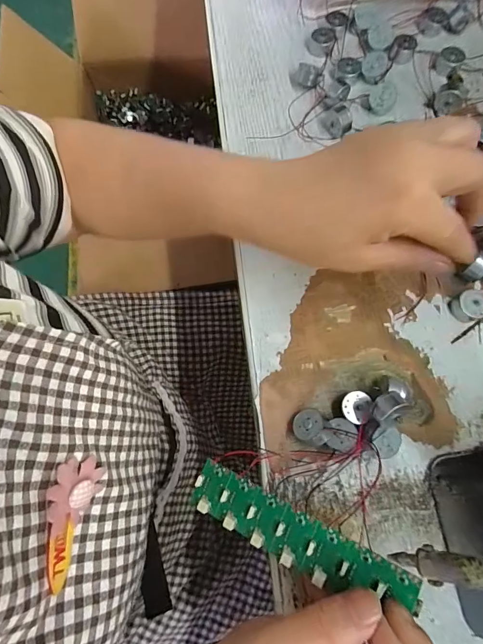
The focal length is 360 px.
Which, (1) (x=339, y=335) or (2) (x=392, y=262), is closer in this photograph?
(2) (x=392, y=262)

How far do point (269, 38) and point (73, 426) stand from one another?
40.9 cm

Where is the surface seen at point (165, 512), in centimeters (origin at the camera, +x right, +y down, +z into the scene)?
(-7.6, 18.9, 35.4)

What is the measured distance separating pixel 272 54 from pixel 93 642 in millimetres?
490

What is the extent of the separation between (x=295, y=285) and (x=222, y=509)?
17.4cm

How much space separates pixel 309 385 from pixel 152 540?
0.223m

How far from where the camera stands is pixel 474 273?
28.0 cm

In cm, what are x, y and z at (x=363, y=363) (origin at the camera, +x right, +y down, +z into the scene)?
(9.5, 3.2, 27.9)

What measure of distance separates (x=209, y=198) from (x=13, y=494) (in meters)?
0.183

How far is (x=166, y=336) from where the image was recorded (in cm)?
47.1

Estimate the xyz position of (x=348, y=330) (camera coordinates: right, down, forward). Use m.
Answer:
(0.086, 0.006, 0.286)

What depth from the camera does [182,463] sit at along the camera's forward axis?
363 millimetres

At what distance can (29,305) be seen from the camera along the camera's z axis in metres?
0.195

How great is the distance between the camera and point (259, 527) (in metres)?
0.222

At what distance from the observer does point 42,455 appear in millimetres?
182

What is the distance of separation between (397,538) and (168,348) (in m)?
0.321

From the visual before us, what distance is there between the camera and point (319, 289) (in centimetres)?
29.6

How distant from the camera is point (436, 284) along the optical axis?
292mm

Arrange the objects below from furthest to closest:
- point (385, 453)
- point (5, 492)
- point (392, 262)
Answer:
1. point (385, 453)
2. point (392, 262)
3. point (5, 492)

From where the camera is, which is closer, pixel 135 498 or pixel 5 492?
pixel 5 492

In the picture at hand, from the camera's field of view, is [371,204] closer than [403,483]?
Yes

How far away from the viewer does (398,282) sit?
0.962 feet

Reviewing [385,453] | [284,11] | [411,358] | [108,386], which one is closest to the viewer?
[108,386]
